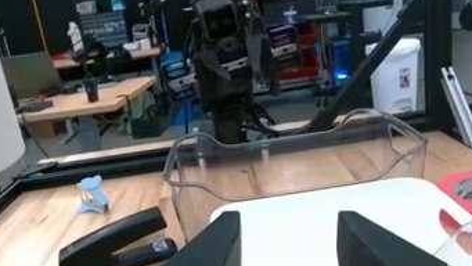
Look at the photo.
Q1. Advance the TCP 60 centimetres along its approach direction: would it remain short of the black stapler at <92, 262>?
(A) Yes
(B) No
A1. B

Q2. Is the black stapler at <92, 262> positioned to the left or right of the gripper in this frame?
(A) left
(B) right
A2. A

